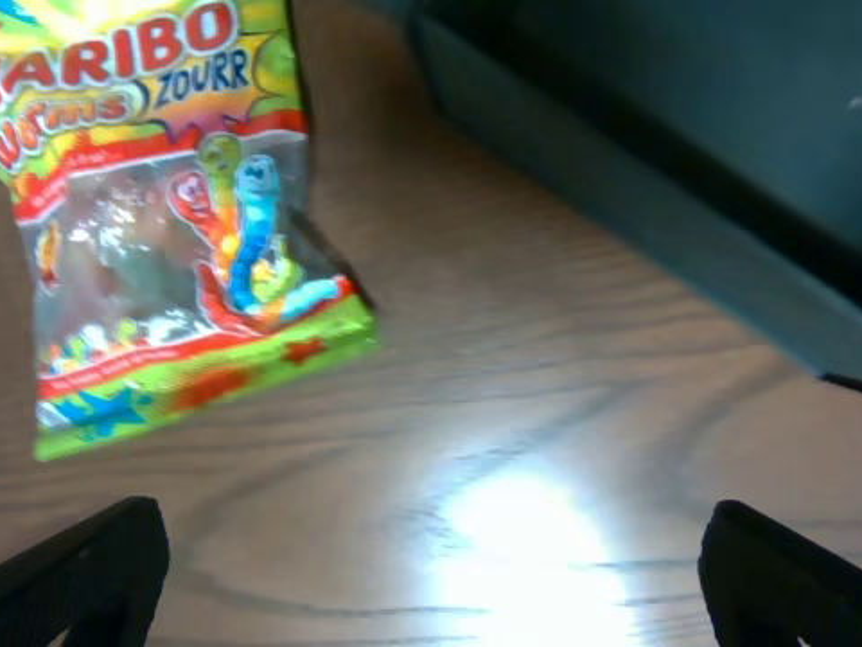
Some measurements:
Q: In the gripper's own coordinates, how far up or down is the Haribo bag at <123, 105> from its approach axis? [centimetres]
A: up: 5.2
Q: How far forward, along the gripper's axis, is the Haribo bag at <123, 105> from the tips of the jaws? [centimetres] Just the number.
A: 14.7
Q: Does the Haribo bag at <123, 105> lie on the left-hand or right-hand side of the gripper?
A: left
